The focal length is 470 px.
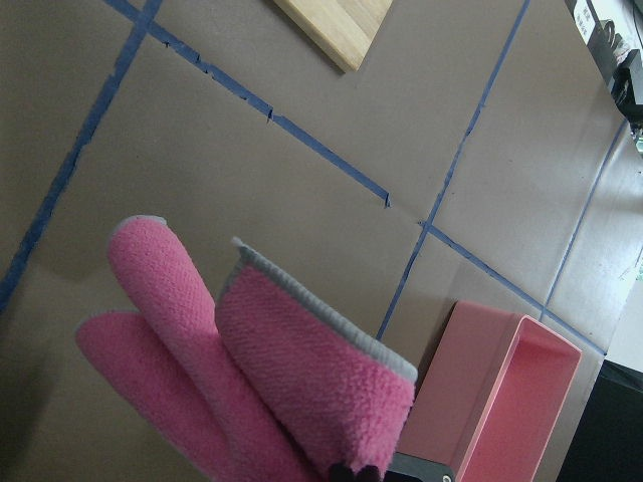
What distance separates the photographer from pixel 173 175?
0.384m

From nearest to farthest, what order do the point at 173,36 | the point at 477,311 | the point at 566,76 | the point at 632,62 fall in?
the point at 173,36 < the point at 477,311 < the point at 566,76 < the point at 632,62

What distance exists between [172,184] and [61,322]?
0.136 m

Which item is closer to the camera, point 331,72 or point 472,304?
point 331,72

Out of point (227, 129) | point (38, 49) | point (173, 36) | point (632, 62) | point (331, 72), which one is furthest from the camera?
point (632, 62)

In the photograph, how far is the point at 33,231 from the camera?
0.331m

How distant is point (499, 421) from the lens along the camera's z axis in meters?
0.788

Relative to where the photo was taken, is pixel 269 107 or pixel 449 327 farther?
pixel 449 327

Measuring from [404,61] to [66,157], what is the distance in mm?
355

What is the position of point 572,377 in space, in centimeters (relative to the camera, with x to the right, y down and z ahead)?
(39.9, 21.3, 74.3)

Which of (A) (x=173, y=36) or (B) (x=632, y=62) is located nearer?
(A) (x=173, y=36)

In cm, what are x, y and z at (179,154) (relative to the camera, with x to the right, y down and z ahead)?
(-11.7, -7.3, 38.3)

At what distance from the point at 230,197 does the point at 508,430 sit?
0.634 metres

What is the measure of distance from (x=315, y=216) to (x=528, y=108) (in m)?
0.407

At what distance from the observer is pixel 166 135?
0.373m

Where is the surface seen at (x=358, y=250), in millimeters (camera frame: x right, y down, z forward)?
(41, 8, 532)

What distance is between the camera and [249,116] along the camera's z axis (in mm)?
414

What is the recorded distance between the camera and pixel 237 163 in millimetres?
416

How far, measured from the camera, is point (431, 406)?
638 millimetres

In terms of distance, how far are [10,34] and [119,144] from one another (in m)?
0.093

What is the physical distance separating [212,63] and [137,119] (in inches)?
3.09

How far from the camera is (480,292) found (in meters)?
0.712

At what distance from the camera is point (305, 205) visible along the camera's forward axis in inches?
18.63
